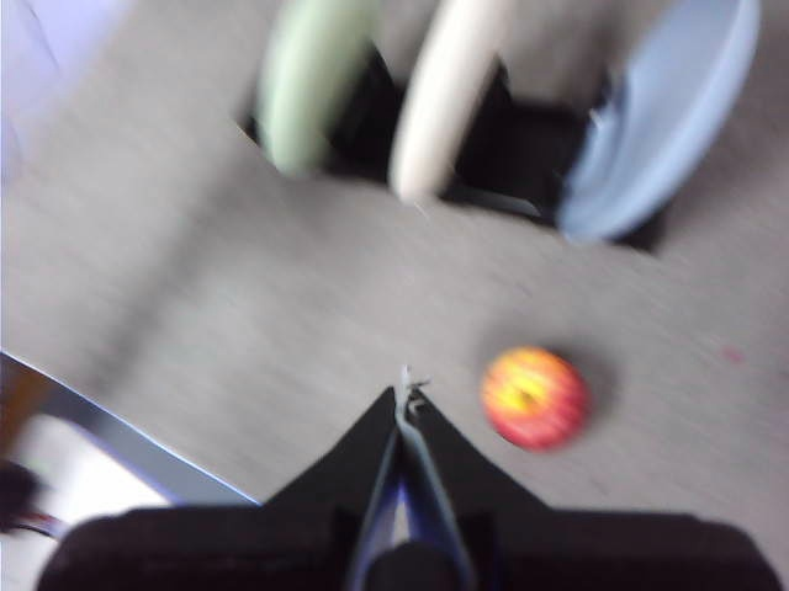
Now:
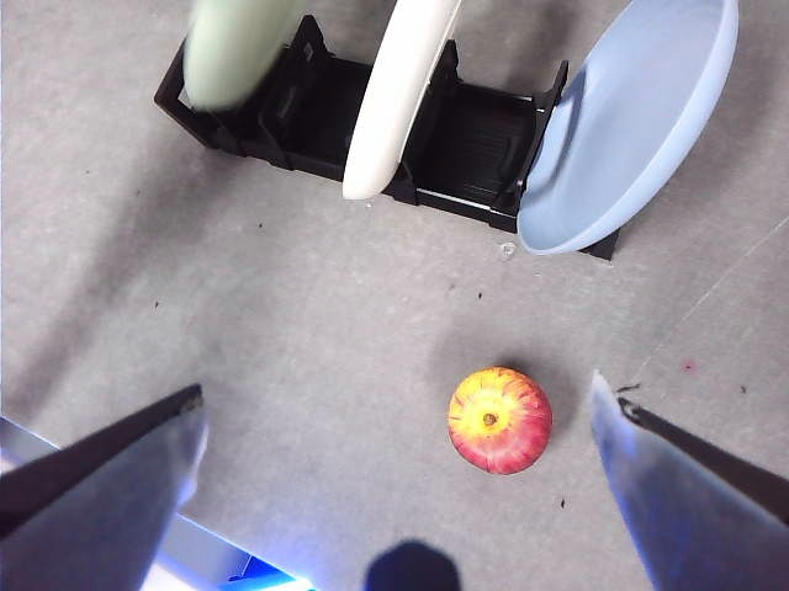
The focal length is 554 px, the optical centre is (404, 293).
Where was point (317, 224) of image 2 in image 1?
[371, 225]
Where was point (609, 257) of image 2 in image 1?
[650, 249]
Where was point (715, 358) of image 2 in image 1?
[760, 348]
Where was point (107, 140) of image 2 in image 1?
[189, 157]
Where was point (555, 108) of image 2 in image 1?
[593, 111]
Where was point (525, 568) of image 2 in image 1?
on the gripper
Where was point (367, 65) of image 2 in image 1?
hidden
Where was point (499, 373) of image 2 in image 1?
[538, 353]
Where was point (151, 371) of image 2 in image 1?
[216, 358]
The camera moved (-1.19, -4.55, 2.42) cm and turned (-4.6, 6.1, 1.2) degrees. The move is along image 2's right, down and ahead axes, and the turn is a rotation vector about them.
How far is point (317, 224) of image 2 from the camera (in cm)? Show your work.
In image 1: (371, 225)
Lens distortion: small
Corrected for the turn = (371, 225) rotated by (4.6, -6.1, -1.2) degrees = (308, 179)
Parallax in y = 179 − 224 = -45 px
Pixels from centre = 179 − 293 = -114 px
Depth = (focal length × move down − pixels from centre × move ahead) ÷ parallax = (554 × (-4.55) − (-114) × 2.42) ÷ (-45) = (-2520.7 − (-275.88)) ÷ (-45) = -2244.82 ÷ (-45) = 49.9 cm
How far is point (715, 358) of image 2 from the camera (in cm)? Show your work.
In image 1: (760, 348)
Lens distortion: small
Corrected for the turn = (760, 348) rotated by (4.6, -6.1, -1.2) degrees = (681, 295)
Parallax in y = 295 − 358 = -63 px
Pixels from centre = 295 − 293 = 2 px
Depth = (focal length × move down − pixels from centre × move ahead) ÷ parallax = (554 × (-4.55) − 2 × 2.42) ÷ (-63) = (-2520.7 − 4.84) ÷ (-63) = -2525.54 ÷ (-63) = 40.1 cm
